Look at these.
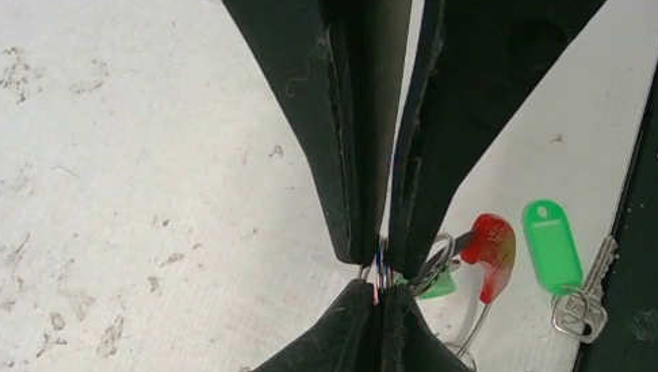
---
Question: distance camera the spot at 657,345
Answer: about 25.5cm

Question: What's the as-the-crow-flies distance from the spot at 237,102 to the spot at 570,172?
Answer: about 18.4cm

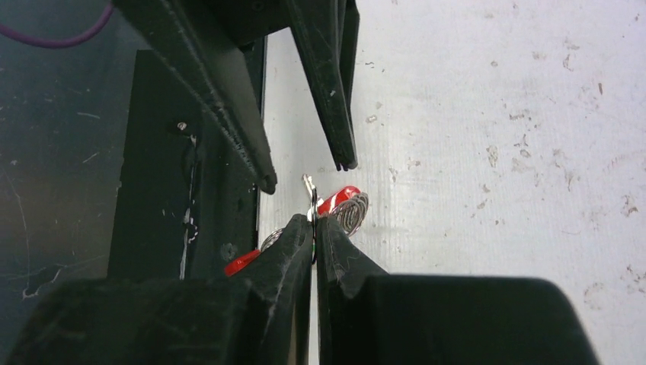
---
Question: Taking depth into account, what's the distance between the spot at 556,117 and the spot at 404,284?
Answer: about 38.2cm

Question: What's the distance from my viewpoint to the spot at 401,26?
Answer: about 35.5cm

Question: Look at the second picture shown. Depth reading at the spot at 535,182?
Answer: about 31.5cm

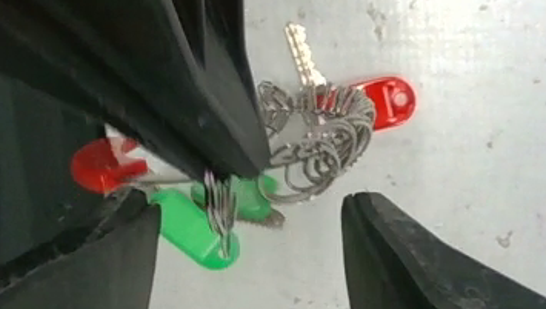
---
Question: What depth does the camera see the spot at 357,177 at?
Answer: about 30.4cm

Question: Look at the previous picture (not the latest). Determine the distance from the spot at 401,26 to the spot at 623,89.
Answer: about 23.6cm

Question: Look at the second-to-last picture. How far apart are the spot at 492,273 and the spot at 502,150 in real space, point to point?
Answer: about 11.9cm

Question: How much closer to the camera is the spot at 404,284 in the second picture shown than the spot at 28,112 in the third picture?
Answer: 27.6cm

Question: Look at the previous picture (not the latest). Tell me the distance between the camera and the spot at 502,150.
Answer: about 32.3cm

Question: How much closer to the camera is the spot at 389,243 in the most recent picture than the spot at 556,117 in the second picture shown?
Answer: 22.4cm

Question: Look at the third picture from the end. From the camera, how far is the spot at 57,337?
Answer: about 32.1cm

